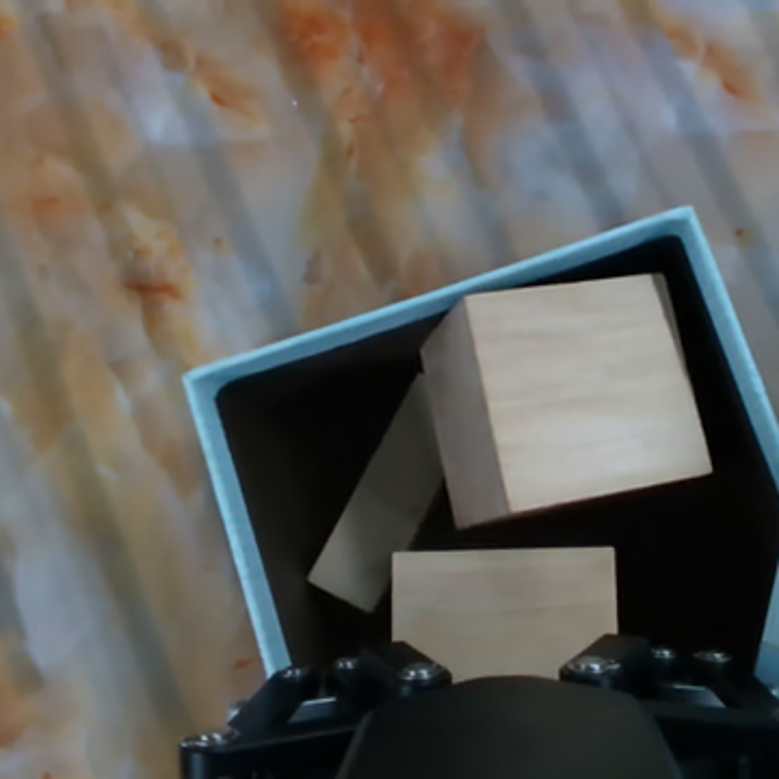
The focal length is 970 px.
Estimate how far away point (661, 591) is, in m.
0.31
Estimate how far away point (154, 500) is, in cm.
32.8
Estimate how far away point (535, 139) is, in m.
0.34
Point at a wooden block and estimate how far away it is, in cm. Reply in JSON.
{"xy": [559, 388], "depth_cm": 26.1}
